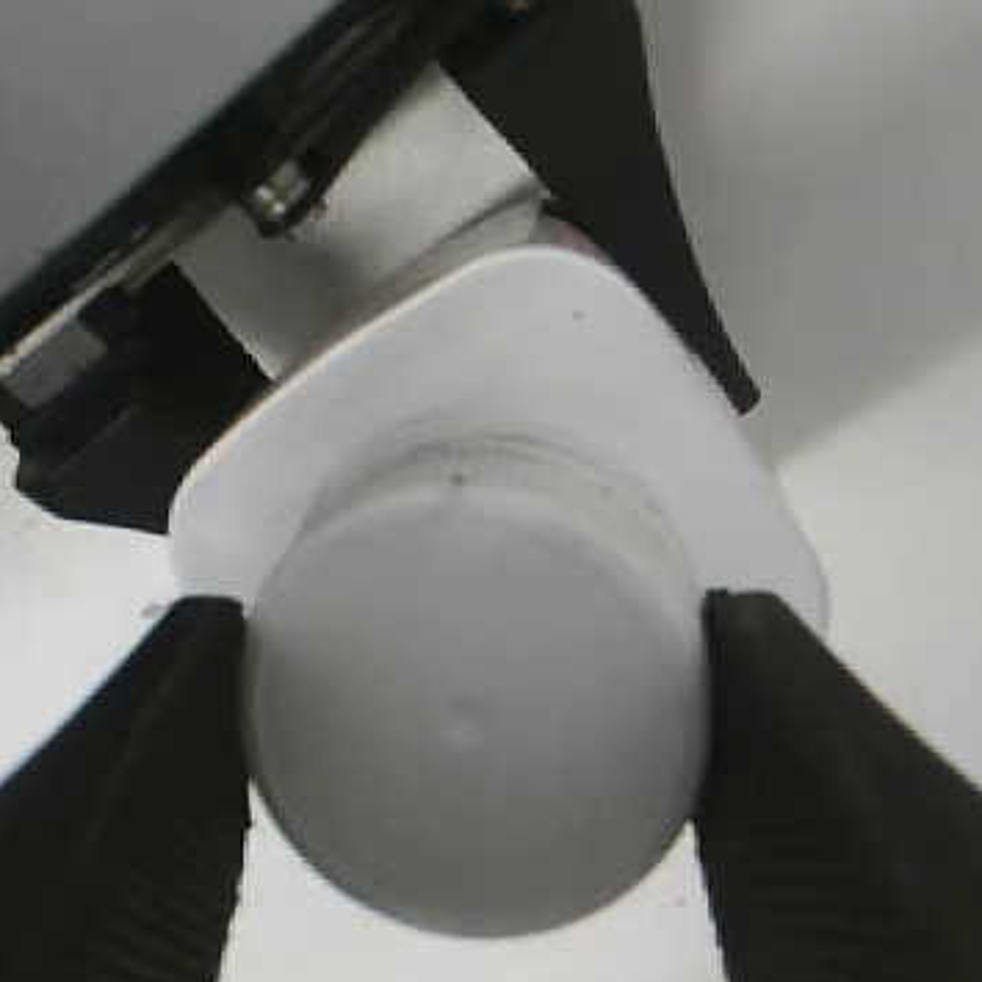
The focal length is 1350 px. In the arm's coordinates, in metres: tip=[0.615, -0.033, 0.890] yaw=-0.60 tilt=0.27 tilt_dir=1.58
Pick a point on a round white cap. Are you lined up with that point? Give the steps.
Round white cap: pixel (471, 698)
Going straight down, the gripper lands at: (478, 697)
Error right in the picture ≈ 0.001 m
Error up in the picture ≈ 0.006 m
Picture right, in the arm's axes = (cos(yaw), sin(yaw)) = (cos(-0.60), sin(-0.60)) = (0.825, -0.565)
Picture up, in the arm's axes = (-sin(yaw), cos(yaw)) = (0.565, 0.825)
Move = error right × picture right + error up × picture up = 0.001 × (0.825, -0.565) + 0.006 × (0.565, 0.825) = (0.004, 0.004) m
Target = tip + move = (0.615, -0.033) + (0.004, 0.004) = (0.619, -0.029) m
Distance to move = √(0.004² + 0.004²) = 0.006 m
Lined up (within 0.02 m)? 0.006 < 0.02, so yes
